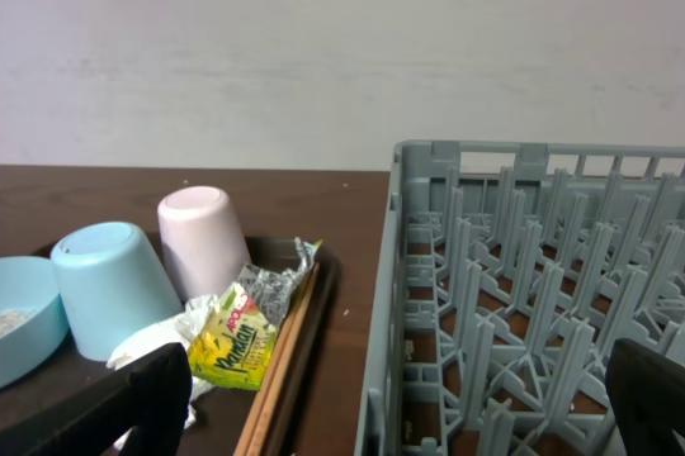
1. If you stood behind the camera looking the way it points, which hand would be on the side of the light-blue cup at pixel x=118, y=295: right or left?
left
2. Suppose a grasp at the current spot misses the white cup at pixel x=206, y=255. Seen from the camera, which side of the white cup at pixel x=206, y=255 did the empty grasp land on, right or left?
right
